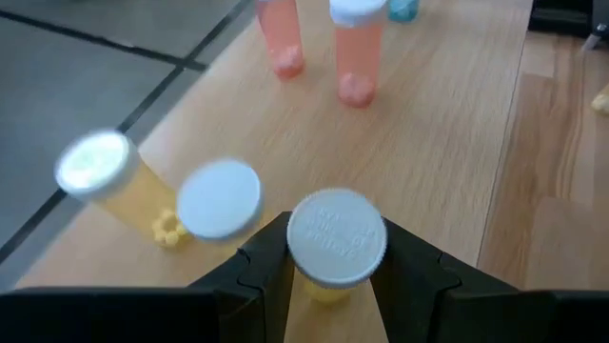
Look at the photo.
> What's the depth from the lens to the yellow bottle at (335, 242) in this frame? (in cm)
It's roughly 7.9 cm from the lens.
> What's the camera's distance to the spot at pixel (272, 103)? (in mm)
I'd say 190 mm.
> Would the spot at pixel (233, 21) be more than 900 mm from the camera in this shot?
Yes
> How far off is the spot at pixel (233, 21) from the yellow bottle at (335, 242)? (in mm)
About 2187 mm.
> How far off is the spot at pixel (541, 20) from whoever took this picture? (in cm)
Roughly 40.0 cm.
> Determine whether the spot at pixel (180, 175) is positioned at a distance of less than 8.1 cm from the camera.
No
